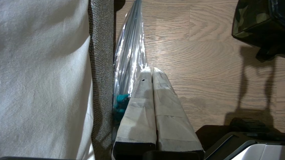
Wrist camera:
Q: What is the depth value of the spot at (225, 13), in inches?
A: The spot at (225, 13) sits about 23.5 inches away.
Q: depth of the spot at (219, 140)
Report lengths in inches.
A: Looks like 16.6 inches.
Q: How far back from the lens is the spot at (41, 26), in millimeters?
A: About 131 millimeters.
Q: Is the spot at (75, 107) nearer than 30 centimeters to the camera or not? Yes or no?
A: yes
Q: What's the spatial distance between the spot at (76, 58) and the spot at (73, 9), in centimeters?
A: Around 5.8 centimeters, point to point.
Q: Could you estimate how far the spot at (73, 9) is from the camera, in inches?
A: The camera is 7.6 inches from the spot at (73, 9).
